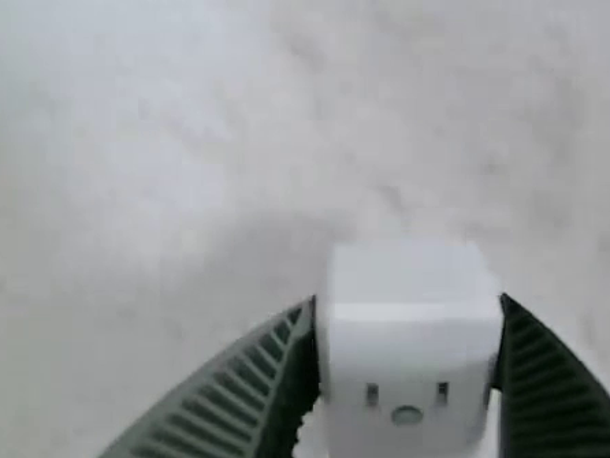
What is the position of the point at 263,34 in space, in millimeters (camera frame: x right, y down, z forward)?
(-8, -39, 125)

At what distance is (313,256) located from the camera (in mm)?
147

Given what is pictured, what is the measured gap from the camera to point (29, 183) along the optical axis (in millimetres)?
146

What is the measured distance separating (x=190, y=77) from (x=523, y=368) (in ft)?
0.28

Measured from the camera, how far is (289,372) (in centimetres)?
10.9

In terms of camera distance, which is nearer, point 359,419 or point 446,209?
point 359,419

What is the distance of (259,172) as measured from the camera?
139 millimetres

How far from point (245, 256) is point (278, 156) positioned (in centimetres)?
2.7

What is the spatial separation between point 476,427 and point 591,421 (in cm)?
2.7

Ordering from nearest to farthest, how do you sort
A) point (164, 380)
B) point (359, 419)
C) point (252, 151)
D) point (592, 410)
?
point (592, 410), point (359, 419), point (252, 151), point (164, 380)

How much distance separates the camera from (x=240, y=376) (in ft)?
0.35

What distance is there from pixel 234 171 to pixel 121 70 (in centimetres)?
3.1

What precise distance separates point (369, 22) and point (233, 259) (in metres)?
0.06

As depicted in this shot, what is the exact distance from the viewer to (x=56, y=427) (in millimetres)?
177

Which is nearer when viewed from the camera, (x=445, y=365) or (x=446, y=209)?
(x=445, y=365)

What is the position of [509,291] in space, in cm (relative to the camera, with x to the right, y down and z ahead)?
(4.9, 1.5, 14.6)

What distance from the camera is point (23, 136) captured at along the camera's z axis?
140 millimetres

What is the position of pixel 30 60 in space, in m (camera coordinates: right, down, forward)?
(-0.057, -0.035, 0.133)

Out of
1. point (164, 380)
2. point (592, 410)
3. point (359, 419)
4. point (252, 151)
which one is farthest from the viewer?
point (164, 380)

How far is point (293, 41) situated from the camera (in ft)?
0.41

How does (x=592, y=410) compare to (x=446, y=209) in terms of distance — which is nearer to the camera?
(x=592, y=410)

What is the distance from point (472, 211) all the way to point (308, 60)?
49 mm

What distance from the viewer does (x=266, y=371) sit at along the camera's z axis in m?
0.11
